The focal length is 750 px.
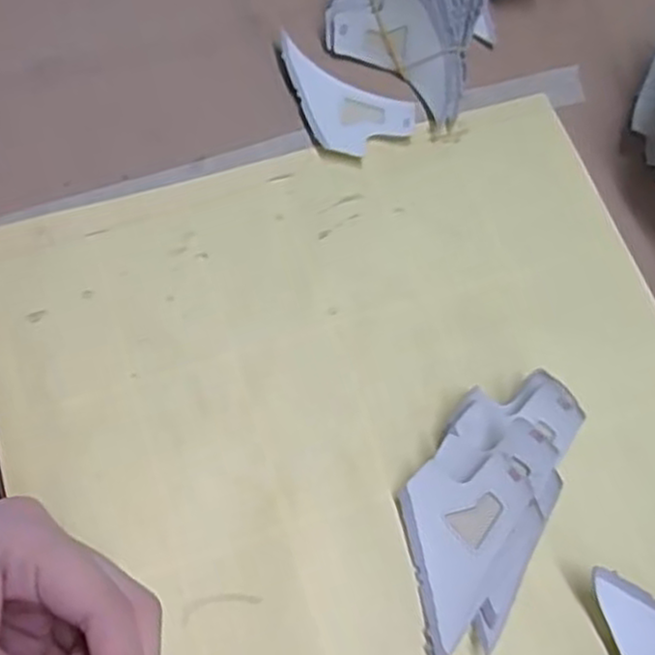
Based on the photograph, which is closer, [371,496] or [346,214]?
[371,496]

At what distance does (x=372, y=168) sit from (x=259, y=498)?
7.04 inches

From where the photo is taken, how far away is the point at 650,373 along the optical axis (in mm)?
363

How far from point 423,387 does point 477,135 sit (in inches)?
5.78

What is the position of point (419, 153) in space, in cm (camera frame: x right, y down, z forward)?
(4.8, -9.1, 39.8)

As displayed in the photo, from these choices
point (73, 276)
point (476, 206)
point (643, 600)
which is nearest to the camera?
point (643, 600)

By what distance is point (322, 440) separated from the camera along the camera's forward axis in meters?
0.33

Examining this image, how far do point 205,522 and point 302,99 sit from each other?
222 mm

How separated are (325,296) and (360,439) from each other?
0.239ft

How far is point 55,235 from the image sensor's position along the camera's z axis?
360 millimetres

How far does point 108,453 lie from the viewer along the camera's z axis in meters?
0.32

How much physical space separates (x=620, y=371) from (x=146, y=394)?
0.23m

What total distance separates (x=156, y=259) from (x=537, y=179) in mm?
202

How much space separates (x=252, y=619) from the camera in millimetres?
306

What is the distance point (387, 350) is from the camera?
35.3 cm

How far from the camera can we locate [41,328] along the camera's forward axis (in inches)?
13.52

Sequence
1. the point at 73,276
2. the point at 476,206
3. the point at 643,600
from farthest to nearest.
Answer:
the point at 476,206, the point at 73,276, the point at 643,600

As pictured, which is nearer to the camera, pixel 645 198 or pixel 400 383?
pixel 400 383

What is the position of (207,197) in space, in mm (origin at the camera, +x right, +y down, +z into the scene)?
(-61, -65, 376)

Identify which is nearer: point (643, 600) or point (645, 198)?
point (643, 600)

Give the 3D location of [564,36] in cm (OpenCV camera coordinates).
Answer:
(13.4, -16.5, 43.5)

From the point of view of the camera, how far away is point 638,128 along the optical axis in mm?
397

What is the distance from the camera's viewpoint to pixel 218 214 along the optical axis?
373mm
